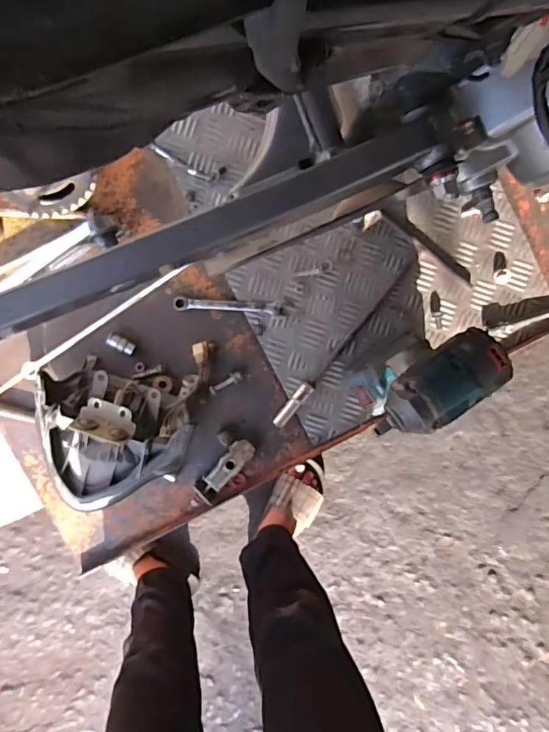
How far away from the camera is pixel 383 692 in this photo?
1.20 metres

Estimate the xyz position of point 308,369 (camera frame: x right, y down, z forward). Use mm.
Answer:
(49, 5, 704)

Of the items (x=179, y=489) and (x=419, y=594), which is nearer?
(x=179, y=489)

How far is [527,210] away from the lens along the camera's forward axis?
0.69 metres

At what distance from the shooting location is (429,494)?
1.14 metres

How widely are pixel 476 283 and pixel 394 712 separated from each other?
109.3cm

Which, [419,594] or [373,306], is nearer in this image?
[373,306]

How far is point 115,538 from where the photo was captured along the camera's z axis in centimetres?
72.9

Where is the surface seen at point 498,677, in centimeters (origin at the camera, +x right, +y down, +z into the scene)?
(54.3, 75.3, 120.0)

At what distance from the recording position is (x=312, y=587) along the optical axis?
0.97 metres

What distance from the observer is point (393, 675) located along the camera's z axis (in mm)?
1218

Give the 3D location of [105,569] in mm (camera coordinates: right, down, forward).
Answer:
(-389, 469, 1143)

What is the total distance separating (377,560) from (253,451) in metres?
0.61

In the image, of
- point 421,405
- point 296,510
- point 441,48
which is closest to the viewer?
point 441,48

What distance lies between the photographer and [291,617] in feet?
2.59

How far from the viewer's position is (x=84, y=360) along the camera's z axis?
70.9 cm

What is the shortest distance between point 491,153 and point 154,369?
488mm

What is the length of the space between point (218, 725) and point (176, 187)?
1.23m

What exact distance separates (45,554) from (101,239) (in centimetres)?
103.7

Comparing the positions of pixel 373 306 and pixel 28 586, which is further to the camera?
pixel 28 586

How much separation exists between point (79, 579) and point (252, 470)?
28.62 inches

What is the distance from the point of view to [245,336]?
0.70 metres

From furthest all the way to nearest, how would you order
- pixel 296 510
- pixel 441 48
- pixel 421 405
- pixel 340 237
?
1. pixel 296 510
2. pixel 340 237
3. pixel 421 405
4. pixel 441 48
